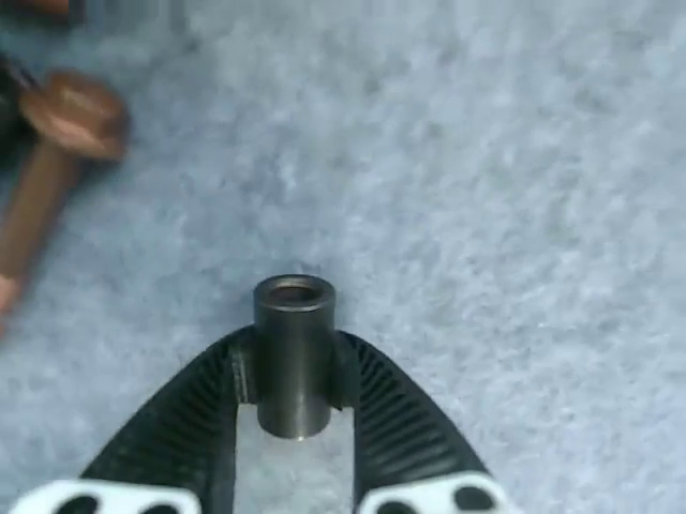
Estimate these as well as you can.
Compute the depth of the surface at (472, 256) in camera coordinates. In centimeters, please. ~12.0cm.
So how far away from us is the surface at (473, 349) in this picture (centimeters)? ~12.8cm.
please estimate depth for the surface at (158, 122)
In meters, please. ~0.109m.
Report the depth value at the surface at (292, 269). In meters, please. ~0.122m.
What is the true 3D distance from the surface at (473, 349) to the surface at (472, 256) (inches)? ~1.0in.
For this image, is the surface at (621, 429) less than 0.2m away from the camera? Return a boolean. True
